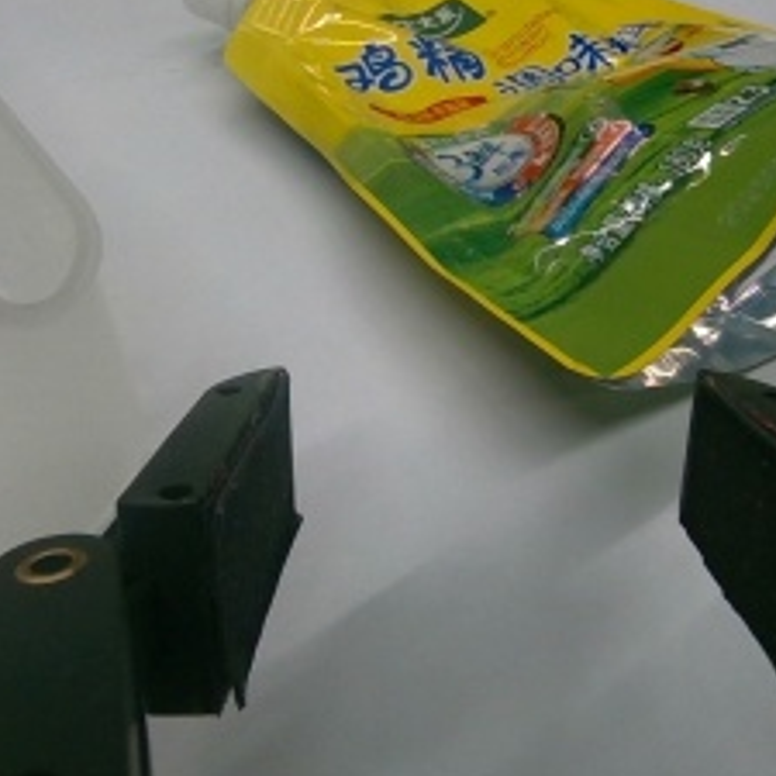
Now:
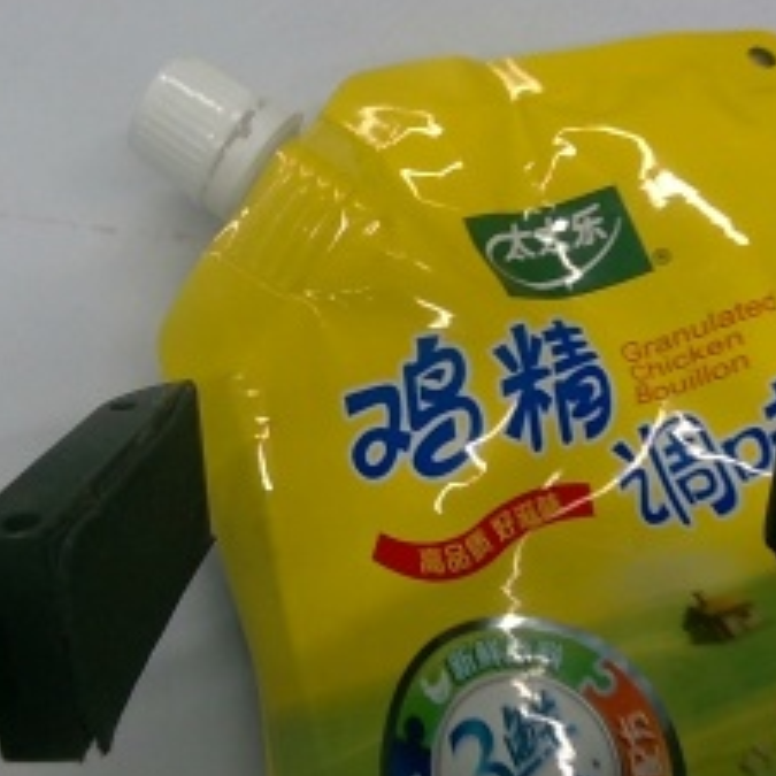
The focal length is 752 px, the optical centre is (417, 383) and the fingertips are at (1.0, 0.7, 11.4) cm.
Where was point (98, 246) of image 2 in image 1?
[170, 75]
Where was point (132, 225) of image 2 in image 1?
[188, 66]
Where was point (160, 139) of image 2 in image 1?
out of view
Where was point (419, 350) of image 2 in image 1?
[366, 48]
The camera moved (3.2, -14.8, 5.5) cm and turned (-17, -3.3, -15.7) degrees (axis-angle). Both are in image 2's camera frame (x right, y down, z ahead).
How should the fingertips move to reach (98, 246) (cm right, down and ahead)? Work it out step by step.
Match in image 1: (170, 75)
Lens distortion: small
Corrected for the turn = (170, 75) rotated by (17, 3.3, 15.7) degrees = (315, -287)
Disparity in y = -287 − 246 = -533 px
Pixels from centre = -287 − 383 = -670 px
Depth = (focal length × move down − pixels from centre × move ahead) / disparity = (752 × (-14.8) − (-670) × 5.5) / (-533) = (-11129.6 − (-3685)) / (-533) = -7444.6 / (-533) = 14.0 cm
Right of the camera = (x − centre x) × depth / focal length = (98 − 417) × 14.0 / 752 = -5.9 cm
Down from the camera = (y − centre y) × depth / focal length = (246 − 383) × 14.0 / 752 = -2.6 cm
From the fingertips = (right, down, depth) − fingertips = (-5.9, -2.6, 14.0) − (1.0, 0.7, 11.4) = (-6.9, -3.3, 2.6) cm
If I closed now, would that point be between the fingertips? no
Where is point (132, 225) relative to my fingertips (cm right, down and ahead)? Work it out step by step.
Match in image 1: (188, 66)
Lens distortion: small
Corrected for the turn = (188, 66) rotated by (17, 3.3, 15.7) degrees = (338, -294)
Disparity in y = -294 − 225 = -519 px
Pixels from centre = -294 − 383 = -677 px
Depth = (focal length × move down − pixels from centre × move ahead) / disparity = (752 × (-14.8) − (-677) × 5.5) / (-519) = (-11129.6 − (-3723.5)) / (-519) = -7406.1 / (-519) = 14.3 cm
Right of the camera = (x − centre x) × depth / focal length = (132 − 417) × 14.3 / 752 = -5.4 cm
Down from the camera = (y − centre y) × depth / focal length = (225 − 383) × 14.3 / 752 = -3.0 cm
From the fingertips = (right, down, depth) − fingertips = (-5.4, -3.0, 14.3) − (1.0, 0.7, 11.4) = (-6.4, -3.7, 2.9) cm
If I closed now, would that point be between the fingertips? no
